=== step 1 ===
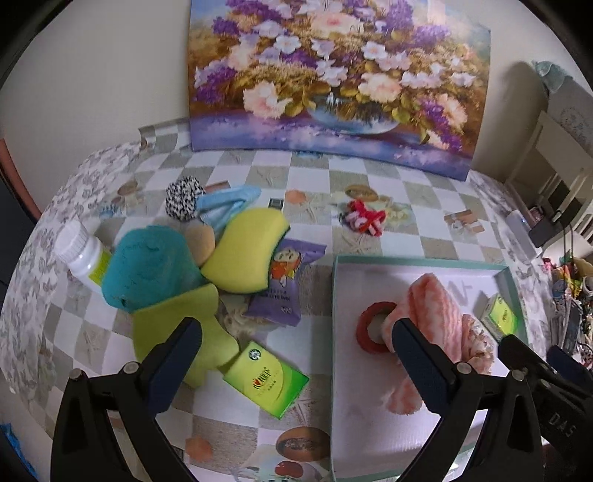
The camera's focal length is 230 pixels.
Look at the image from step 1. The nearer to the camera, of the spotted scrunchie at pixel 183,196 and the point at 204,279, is the point at 204,279.
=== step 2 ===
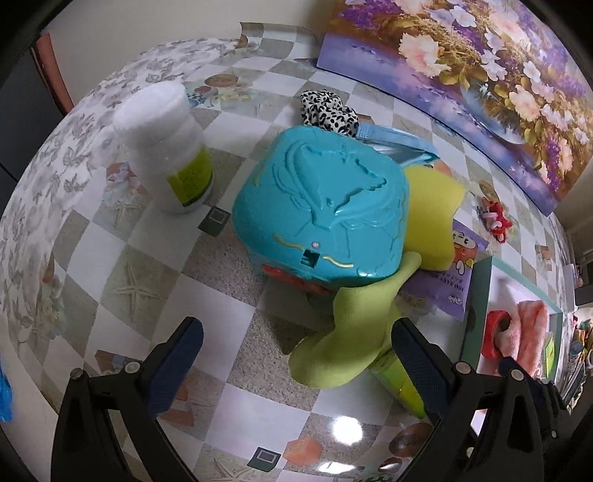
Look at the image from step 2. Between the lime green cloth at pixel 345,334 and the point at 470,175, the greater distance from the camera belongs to the point at 470,175.
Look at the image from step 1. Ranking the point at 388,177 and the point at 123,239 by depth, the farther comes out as the point at 388,177.
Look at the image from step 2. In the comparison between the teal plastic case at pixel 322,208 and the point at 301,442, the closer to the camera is the teal plastic case at pixel 322,208.
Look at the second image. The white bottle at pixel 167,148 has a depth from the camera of 11 cm.
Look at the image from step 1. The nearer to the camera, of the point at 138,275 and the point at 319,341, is the point at 138,275.
